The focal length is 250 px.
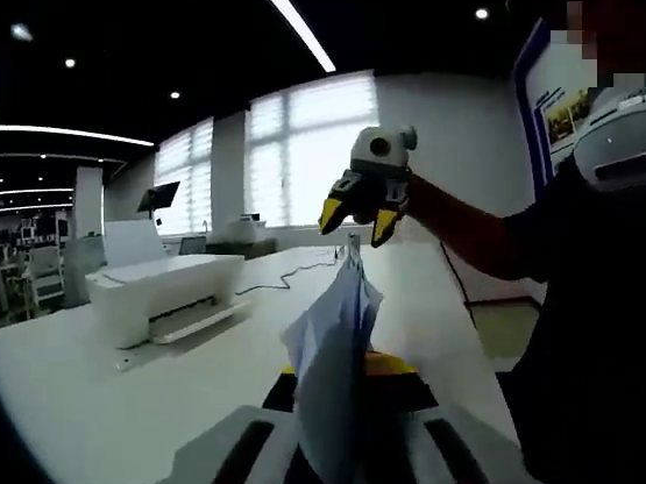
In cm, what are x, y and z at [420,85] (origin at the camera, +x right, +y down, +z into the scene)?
(105.8, -175.6, 217.7)

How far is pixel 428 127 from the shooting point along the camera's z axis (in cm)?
221.1

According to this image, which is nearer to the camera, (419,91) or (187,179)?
(419,91)

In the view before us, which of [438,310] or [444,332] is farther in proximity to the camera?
[438,310]

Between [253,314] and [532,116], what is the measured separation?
2.809 metres

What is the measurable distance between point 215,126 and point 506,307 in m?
4.397

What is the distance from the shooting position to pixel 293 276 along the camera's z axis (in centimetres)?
105.1

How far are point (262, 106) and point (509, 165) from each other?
3.099 meters

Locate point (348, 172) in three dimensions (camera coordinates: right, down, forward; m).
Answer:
(0.034, -0.095, 0.327)

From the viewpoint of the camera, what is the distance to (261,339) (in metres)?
0.460

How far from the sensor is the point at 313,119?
264.5cm

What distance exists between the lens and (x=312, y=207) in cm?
273.2

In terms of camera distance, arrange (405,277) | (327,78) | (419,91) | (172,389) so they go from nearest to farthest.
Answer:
1. (172,389)
2. (405,277)
3. (419,91)
4. (327,78)

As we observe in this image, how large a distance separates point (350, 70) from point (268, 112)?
1.186 metres

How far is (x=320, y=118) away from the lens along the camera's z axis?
2616 mm

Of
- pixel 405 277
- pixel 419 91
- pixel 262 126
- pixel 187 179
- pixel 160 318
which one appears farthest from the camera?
pixel 187 179

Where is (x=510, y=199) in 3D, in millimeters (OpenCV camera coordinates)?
(1920, -434, 1963)

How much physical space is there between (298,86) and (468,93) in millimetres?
2073

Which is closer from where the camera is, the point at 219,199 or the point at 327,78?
the point at 327,78

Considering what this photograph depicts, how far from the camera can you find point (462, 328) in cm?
40.4

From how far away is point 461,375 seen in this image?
26.8 cm

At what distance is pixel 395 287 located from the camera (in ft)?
2.453

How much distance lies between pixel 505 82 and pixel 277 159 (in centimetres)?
296.3
